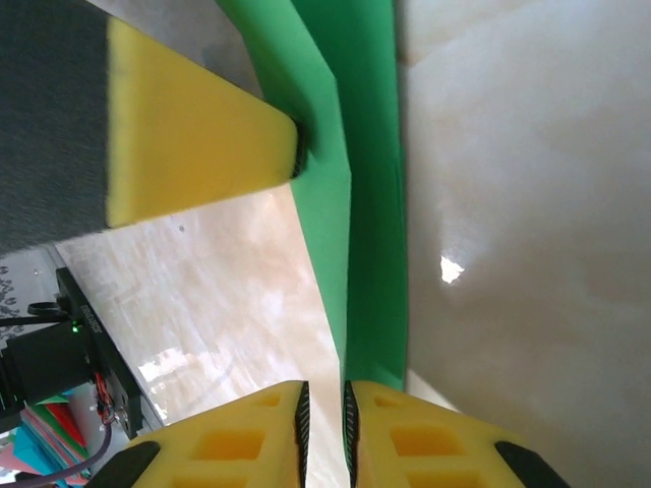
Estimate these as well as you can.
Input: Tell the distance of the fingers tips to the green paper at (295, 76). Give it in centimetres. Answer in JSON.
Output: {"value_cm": 7.5}
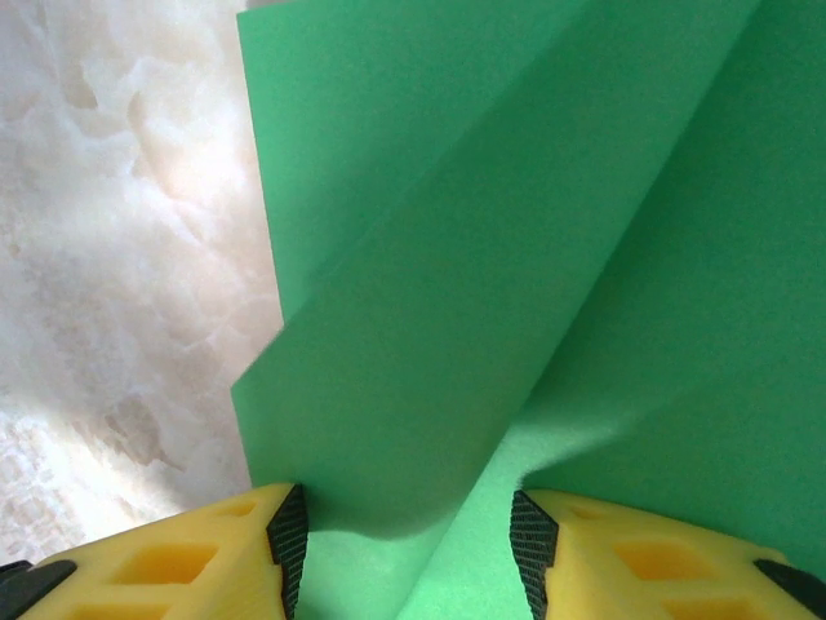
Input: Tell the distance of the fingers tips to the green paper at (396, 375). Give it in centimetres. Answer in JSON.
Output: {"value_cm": 2.7}
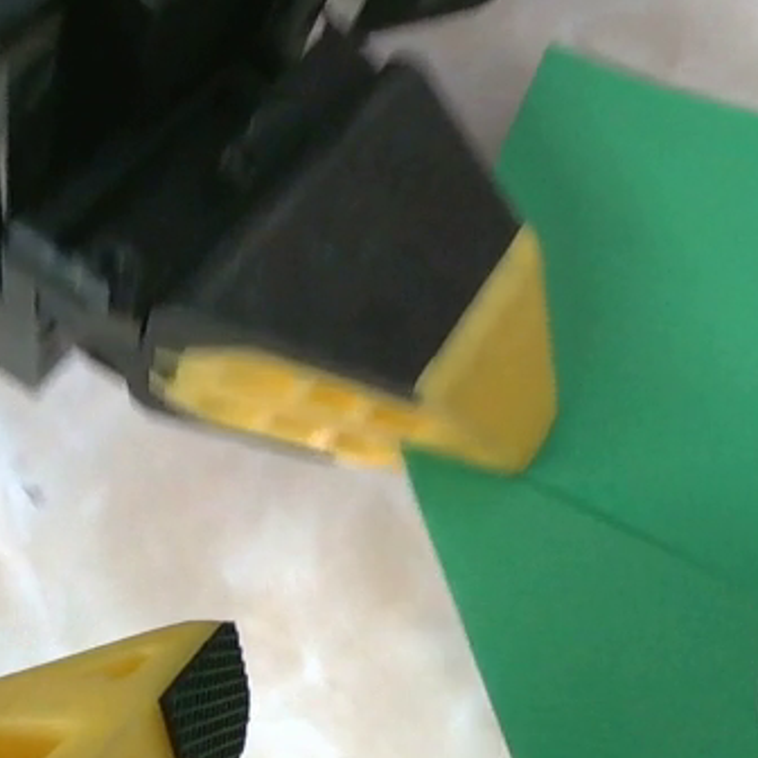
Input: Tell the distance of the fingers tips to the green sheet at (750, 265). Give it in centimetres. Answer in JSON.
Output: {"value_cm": 12.3}
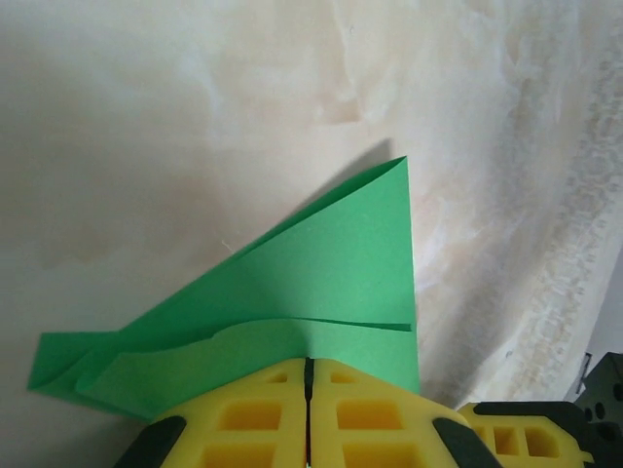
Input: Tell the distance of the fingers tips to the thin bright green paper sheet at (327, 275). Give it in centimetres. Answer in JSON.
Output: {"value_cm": 2.6}
